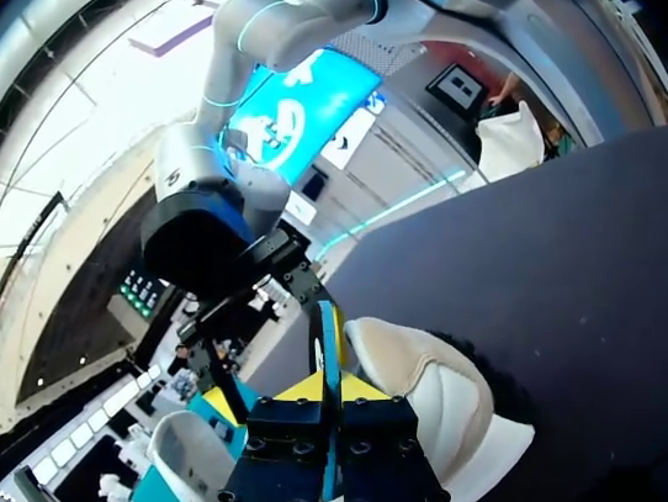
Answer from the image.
For pixel 318,172 and pixel 179,169, which is farther from the camera? Pixel 318,172
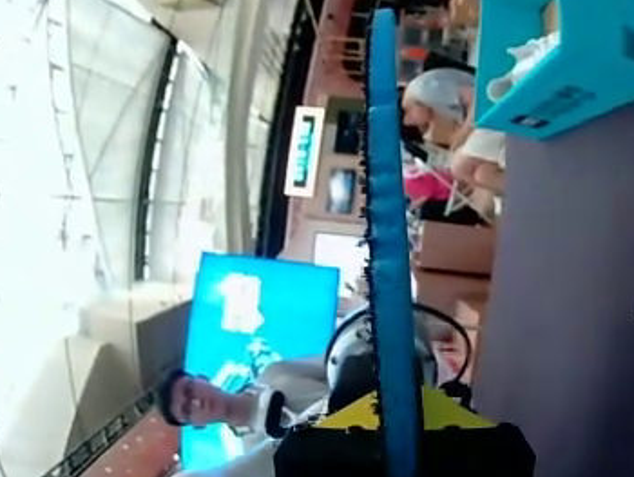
For pixel 595,472 and pixel 321,218, which is farther from the camera? Pixel 321,218
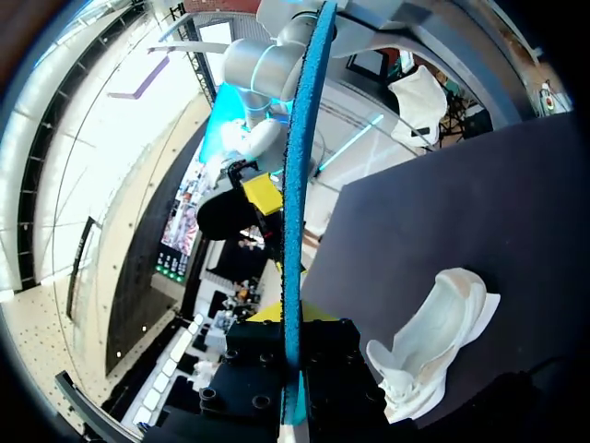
For pixel 335,127 and pixel 188,174, which is farther from the camera? Pixel 188,174
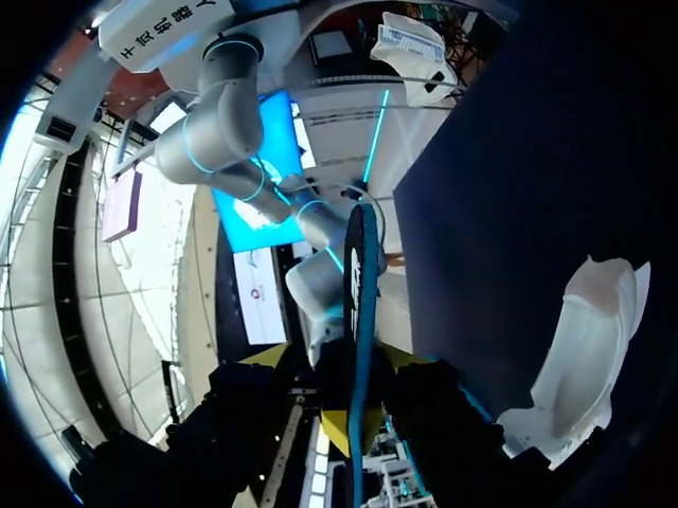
For pixel 502,309 and pixel 332,153, which is farther from the camera? Pixel 332,153
